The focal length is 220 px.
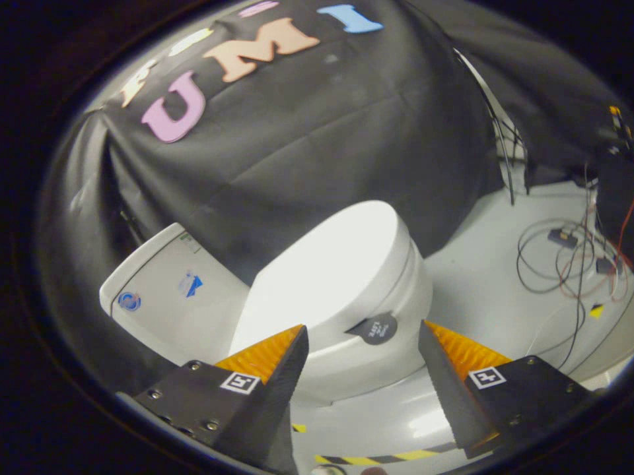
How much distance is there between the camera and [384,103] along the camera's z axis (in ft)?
1.943

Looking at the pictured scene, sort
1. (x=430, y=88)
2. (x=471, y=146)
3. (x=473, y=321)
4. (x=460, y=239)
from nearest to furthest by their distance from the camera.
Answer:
(x=473, y=321) → (x=430, y=88) → (x=471, y=146) → (x=460, y=239)

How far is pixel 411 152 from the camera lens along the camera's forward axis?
2.193ft

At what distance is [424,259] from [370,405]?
28.44 inches

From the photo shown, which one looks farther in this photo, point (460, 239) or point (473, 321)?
point (460, 239)

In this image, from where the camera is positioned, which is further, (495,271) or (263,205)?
(263,205)

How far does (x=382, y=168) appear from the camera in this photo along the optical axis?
2.313 feet

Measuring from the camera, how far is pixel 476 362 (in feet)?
0.210

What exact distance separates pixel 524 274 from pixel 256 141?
1060mm

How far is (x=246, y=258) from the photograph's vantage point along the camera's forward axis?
35.43 inches

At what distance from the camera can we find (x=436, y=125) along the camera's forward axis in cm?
61.1

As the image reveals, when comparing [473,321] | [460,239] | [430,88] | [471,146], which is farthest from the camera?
[460,239]

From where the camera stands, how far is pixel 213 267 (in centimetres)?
58.9

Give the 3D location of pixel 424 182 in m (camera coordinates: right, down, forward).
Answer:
(0.393, -0.246, 0.720)

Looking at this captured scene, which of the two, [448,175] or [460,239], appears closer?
[448,175]

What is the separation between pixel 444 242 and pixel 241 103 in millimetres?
1080

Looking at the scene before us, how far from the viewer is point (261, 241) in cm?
86.1

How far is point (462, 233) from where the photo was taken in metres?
0.833

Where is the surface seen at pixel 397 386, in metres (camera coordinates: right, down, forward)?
(0.205, 0.501, 0.452)

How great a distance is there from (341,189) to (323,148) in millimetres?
181

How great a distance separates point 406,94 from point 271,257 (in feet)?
2.949

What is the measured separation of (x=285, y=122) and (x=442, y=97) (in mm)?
593

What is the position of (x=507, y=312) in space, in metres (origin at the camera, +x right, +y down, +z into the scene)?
(0.538, 0.253, 0.409)
